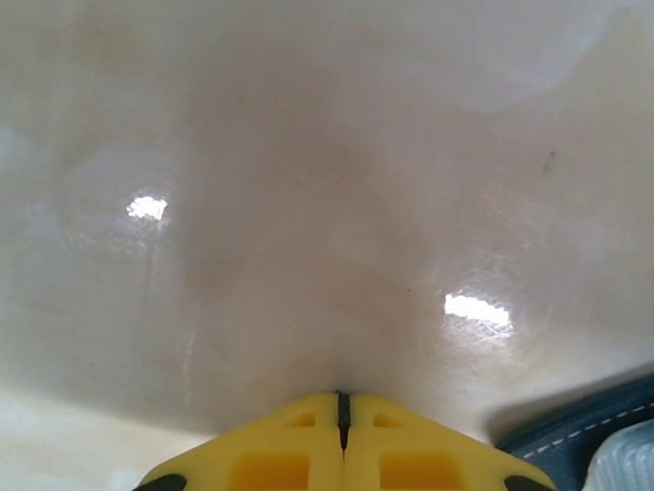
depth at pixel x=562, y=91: 0.068 m
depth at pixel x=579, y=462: 0.091 m
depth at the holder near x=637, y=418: 0.088 m
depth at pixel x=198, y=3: 0.063 m
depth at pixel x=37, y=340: 0.085 m
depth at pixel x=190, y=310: 0.083 m
